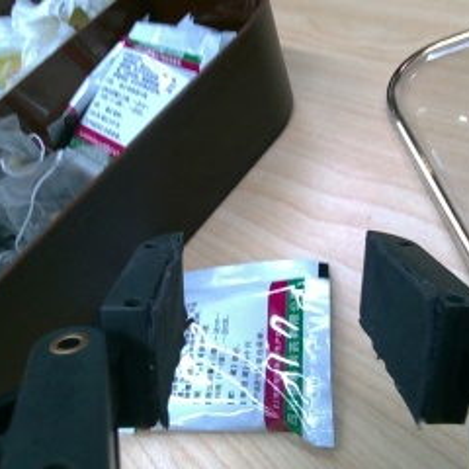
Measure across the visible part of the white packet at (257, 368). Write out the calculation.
Actual span ≈ 6.5 cm
Opposite edges: (251, 431), (270, 260)
Span in pixels = √((270 - 251)² + (431 - 260)²) = 172 px
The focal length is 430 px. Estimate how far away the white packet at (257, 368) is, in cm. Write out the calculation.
Depth = focal length · actual span / span in pixels = 430 · 6.5 / 172 = 16.2 cm
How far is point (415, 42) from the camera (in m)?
0.233
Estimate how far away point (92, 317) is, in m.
0.179
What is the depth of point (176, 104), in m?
0.164
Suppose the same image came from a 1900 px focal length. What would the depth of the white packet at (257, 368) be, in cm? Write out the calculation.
Depth = focal length · actual span / span in pixels = 1900 · 6.5 / 172 = 71.8 cm
